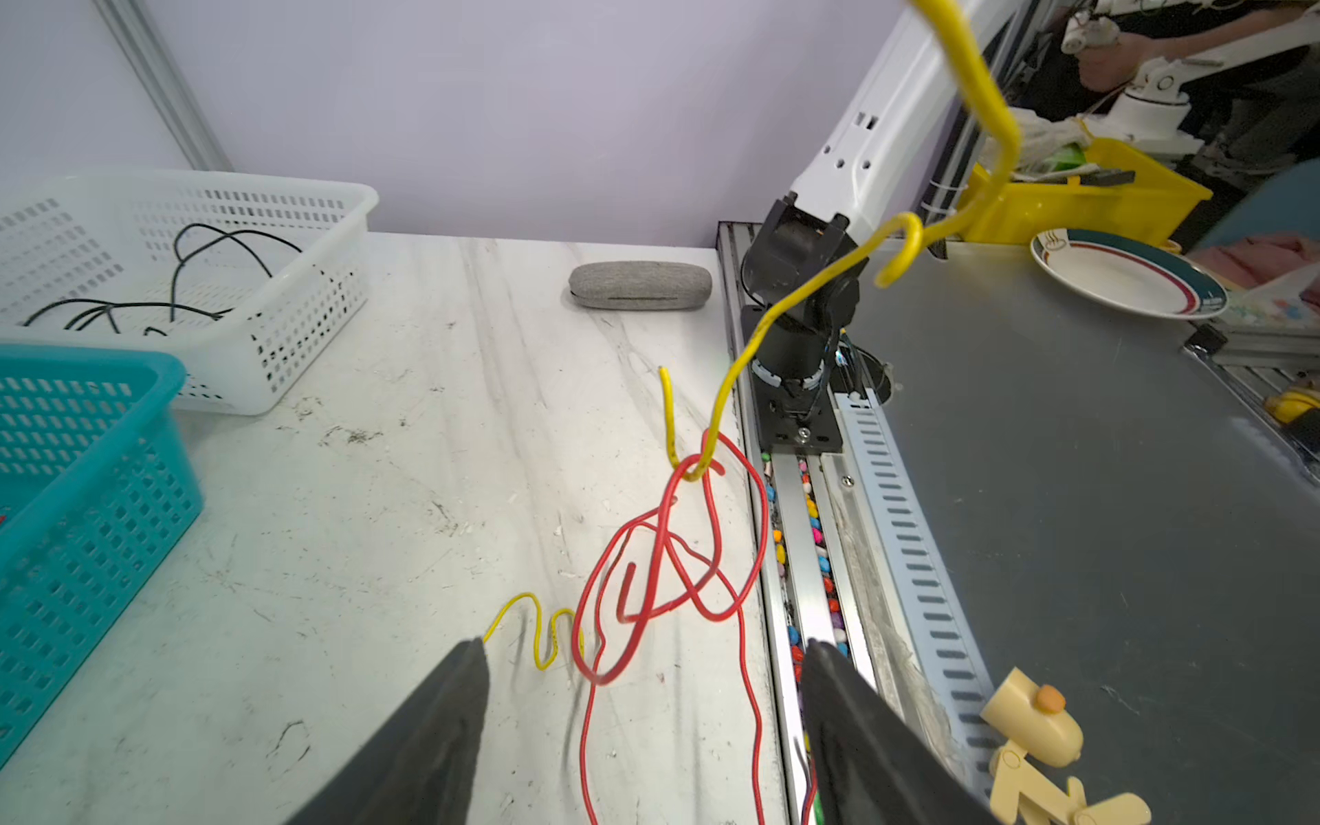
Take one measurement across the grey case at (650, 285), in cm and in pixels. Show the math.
Physical size ≈ 16.0 cm
Endpoints: (569, 285), (711, 285)
Apparent size = 711 - 569 = 142 px
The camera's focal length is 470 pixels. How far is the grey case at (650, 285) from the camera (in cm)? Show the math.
Distance = focal length · physical size / apparent size = 470 · 16.0 / 142 = 53.0 cm
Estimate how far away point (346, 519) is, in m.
0.343
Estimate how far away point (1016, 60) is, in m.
0.524
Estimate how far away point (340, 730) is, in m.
0.255
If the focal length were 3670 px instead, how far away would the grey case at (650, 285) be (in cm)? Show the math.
Distance = focal length · physical size / apparent size = 3670 · 16.0 / 142 = 413.5 cm
